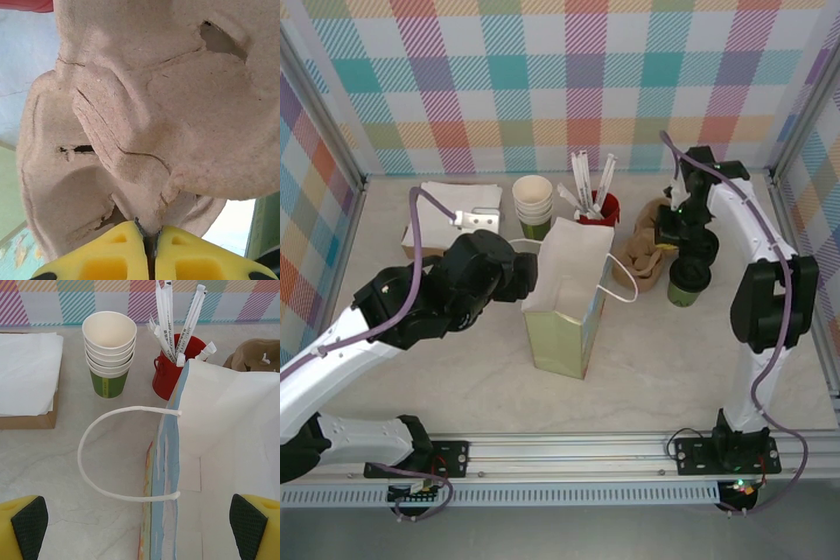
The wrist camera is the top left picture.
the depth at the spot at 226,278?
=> Approx. 0.061 m.
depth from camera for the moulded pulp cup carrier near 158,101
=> Approx. 0.081 m.
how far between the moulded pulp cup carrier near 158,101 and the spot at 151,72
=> Approx. 0.010 m.
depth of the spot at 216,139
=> Approx. 0.076 m.
